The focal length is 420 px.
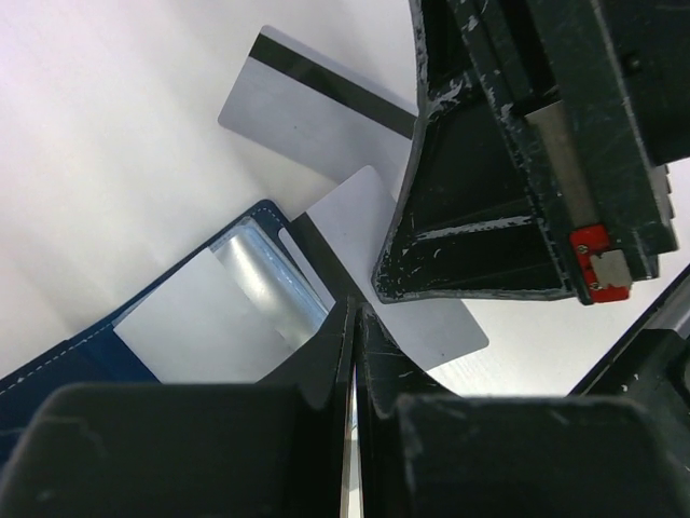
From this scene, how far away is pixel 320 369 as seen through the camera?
0.086 meters

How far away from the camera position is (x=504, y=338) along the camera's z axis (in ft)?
0.706

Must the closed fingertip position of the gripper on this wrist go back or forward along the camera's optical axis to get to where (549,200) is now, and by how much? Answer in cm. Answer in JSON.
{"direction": "back", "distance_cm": 5.1}

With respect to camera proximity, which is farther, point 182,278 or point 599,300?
point 182,278

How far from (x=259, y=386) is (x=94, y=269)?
163 mm

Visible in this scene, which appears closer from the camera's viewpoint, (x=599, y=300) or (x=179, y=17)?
(x=599, y=300)

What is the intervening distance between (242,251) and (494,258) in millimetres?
105

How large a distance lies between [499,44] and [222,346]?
149 mm

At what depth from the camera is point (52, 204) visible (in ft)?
0.538

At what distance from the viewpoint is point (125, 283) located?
16.9 cm

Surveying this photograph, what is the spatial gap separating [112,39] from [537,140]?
17.5 cm

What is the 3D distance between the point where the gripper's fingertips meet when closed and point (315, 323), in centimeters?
4.5

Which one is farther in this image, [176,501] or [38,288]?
[38,288]

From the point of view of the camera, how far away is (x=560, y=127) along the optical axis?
0.091 m

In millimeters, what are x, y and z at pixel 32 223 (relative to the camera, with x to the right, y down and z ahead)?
(-124, -14, 162)

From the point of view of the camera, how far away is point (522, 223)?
0.121m

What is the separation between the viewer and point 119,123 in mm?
173

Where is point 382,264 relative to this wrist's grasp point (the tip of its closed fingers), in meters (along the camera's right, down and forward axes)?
(0.011, -0.017, 0.016)

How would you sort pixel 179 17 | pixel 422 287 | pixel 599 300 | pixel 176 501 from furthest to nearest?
pixel 179 17, pixel 422 287, pixel 599 300, pixel 176 501

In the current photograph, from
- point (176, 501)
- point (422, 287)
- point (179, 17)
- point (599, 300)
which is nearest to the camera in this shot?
point (176, 501)

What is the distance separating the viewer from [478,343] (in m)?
0.168

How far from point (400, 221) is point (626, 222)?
0.075m

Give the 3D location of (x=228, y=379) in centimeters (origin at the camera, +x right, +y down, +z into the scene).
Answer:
(-5.2, 5.1, 17.8)

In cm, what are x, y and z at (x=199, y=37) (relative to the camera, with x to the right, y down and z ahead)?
(-6.6, -9.8, 18.4)

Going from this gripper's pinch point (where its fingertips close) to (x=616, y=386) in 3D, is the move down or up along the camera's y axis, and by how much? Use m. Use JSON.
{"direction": "down", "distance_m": 0.051}

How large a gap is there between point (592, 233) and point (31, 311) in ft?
0.625

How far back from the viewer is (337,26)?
0.201 m
